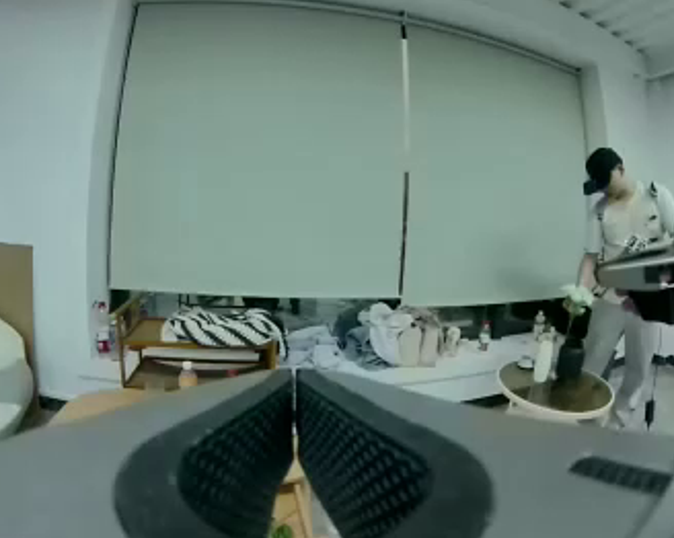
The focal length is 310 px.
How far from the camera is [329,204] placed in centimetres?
173.7

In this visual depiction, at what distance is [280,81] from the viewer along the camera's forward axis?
5.072 ft

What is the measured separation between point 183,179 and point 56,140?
737 millimetres

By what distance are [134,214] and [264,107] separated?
0.958 metres

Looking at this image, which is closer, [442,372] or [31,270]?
[31,270]

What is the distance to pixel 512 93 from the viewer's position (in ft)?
6.356

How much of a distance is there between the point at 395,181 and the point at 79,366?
6.926 ft

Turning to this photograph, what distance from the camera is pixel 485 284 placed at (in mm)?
2091

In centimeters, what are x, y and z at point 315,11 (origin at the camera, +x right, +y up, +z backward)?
(-9.0, 157.1, -151.0)

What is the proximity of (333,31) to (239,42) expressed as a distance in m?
0.587

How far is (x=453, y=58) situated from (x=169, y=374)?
2.544 m

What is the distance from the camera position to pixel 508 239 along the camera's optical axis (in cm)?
208.5

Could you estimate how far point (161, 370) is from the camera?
1365 millimetres

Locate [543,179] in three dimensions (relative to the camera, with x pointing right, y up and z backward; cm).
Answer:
(157.5, 61.9, -210.2)

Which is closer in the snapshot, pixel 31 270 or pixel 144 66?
pixel 31 270

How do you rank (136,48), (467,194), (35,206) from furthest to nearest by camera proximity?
(467,194) > (136,48) > (35,206)

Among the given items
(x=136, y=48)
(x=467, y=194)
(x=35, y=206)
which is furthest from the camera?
(x=467, y=194)

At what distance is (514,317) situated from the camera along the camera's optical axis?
236.5 centimetres

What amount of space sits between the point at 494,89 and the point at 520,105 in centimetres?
26.7

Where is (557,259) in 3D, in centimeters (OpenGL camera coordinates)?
(173.9, 2.4, -224.3)

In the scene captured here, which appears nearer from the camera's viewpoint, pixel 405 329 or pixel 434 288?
pixel 405 329

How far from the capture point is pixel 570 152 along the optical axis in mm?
2146

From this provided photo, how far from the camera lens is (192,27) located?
4.455 ft
